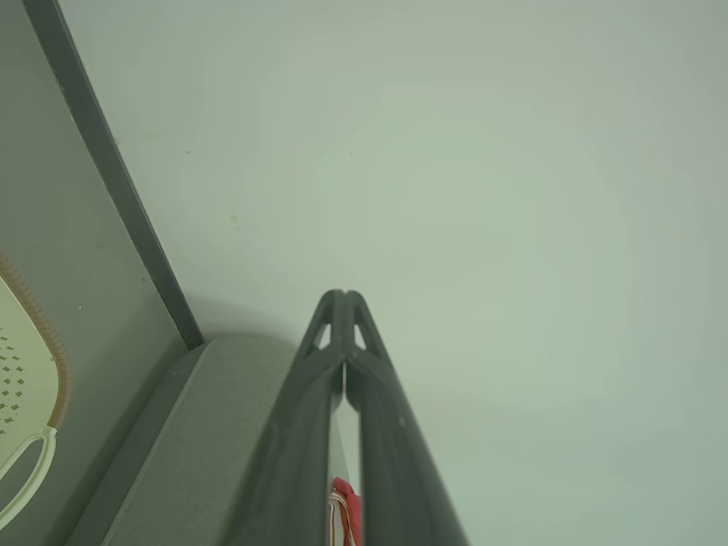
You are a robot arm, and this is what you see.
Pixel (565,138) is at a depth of 0.361m.
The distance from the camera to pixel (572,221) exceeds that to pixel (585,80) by 0.061m.
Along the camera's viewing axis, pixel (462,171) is 0.387m out.
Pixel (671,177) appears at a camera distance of 0.358m.
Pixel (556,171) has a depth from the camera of 0.377m.
